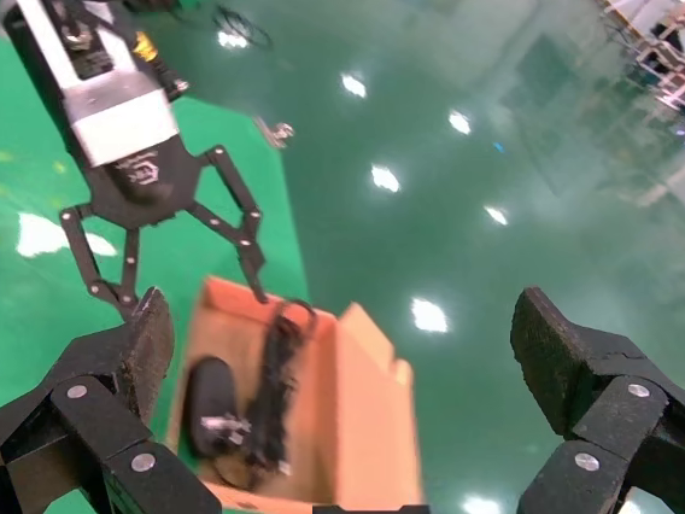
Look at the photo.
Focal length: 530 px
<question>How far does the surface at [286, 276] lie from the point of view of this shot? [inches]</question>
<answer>About 29.6 inches.</answer>
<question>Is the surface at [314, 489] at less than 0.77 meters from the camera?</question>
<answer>Yep.</answer>
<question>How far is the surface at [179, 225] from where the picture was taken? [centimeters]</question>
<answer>About 70.7 centimeters.</answer>
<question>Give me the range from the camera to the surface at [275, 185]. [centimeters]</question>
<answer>About 86.9 centimeters.</answer>
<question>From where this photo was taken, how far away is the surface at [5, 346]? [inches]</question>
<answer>About 19.6 inches.</answer>
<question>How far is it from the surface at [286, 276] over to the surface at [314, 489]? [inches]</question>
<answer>About 11.6 inches.</answer>
